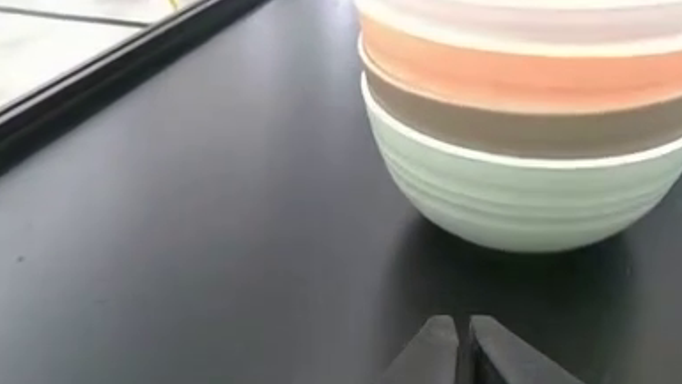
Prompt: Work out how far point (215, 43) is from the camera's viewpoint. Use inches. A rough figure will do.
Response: ~21 in

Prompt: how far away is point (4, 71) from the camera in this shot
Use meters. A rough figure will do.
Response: ~3.10 m

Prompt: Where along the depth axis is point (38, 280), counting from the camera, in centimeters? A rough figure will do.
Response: ~29 cm

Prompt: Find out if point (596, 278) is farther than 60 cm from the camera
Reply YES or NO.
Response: NO

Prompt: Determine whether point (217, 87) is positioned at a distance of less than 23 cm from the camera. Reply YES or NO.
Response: NO

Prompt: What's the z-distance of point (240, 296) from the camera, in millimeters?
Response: ~269 mm

